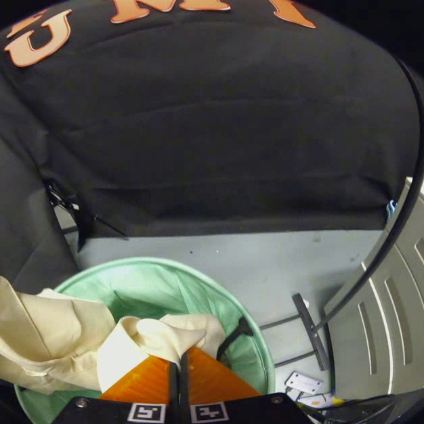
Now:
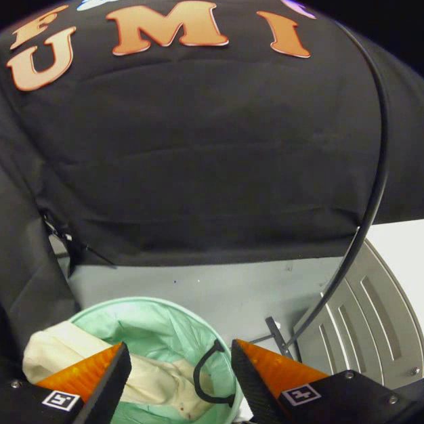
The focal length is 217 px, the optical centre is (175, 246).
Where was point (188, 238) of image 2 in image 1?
[206, 205]
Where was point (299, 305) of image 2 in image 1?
[331, 281]
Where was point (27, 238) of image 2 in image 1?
[29, 209]
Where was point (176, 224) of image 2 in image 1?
[192, 189]
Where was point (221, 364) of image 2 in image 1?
[247, 351]
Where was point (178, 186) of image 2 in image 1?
[192, 145]
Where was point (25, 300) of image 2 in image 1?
[26, 276]
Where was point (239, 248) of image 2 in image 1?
[262, 217]
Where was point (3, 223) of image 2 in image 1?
[4, 195]
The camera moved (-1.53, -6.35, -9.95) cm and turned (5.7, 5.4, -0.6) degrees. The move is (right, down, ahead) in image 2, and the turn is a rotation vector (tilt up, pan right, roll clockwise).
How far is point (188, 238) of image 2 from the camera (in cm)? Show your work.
Match in image 1: (206, 205)
Lens distortion: too large to triangulate
Depth by eye: about 105.2 cm
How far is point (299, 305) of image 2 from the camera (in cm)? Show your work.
Match in image 1: (331, 281)
Lens distortion: too large to triangulate
Depth by eye: about 87.0 cm
